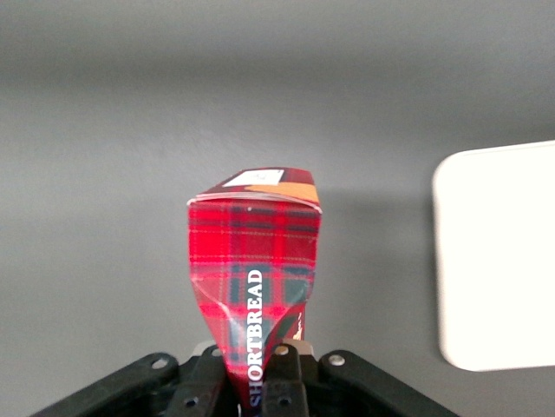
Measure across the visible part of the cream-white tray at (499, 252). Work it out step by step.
Actual size: about 26.8 cm
Opposite edges: (493, 148), (493, 370)
Size in pixels = 370 - 148 = 222 px
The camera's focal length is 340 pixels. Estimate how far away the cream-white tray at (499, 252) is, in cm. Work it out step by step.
Distance = focal length * actual size / size in pixels = 340 * 26.8 / 222 = 41.0 cm
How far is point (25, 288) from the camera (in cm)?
42.9
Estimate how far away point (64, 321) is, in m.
0.433
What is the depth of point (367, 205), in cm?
39.5
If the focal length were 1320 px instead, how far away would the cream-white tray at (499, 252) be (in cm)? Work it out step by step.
Distance = focal length * actual size / size in pixels = 1320 * 26.8 / 222 = 159.4 cm
